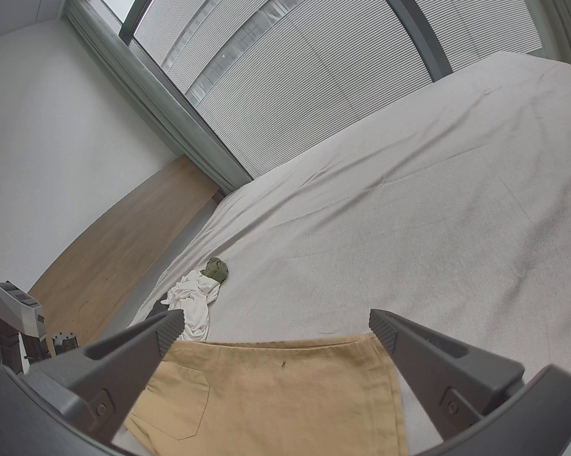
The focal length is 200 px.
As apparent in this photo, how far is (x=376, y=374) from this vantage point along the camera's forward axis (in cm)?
17.4

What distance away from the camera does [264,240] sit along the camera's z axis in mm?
573

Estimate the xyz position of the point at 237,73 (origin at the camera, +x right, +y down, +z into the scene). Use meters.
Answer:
(-0.288, -0.949, 0.992)

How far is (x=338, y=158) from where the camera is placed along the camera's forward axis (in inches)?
26.46

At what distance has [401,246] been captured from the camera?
27.6cm

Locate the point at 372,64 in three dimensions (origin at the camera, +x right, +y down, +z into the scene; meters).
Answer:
(0.471, -0.842, 0.798)

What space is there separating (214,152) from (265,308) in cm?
120.7

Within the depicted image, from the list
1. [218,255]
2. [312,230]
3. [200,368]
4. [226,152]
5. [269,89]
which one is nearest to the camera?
[200,368]

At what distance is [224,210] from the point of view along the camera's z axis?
121.2 cm

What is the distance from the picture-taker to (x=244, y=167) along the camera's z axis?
4.652 ft

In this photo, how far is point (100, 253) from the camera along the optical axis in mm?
768

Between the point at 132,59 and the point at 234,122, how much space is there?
89.7cm

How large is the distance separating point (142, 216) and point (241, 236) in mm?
741

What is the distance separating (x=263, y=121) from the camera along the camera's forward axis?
3.827ft

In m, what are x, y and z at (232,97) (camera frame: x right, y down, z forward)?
(-0.342, -0.846, 1.105)

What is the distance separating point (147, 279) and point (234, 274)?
2.413 ft

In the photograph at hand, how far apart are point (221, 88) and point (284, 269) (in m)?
1.262

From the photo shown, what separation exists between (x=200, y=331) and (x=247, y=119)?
1227 mm

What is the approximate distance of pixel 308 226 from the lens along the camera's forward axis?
18.85 inches

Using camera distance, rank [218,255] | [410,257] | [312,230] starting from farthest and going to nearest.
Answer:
[218,255]
[312,230]
[410,257]

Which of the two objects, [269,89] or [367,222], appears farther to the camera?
[269,89]

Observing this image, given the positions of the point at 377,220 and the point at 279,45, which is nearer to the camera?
the point at 377,220

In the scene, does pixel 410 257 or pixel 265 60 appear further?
pixel 265 60
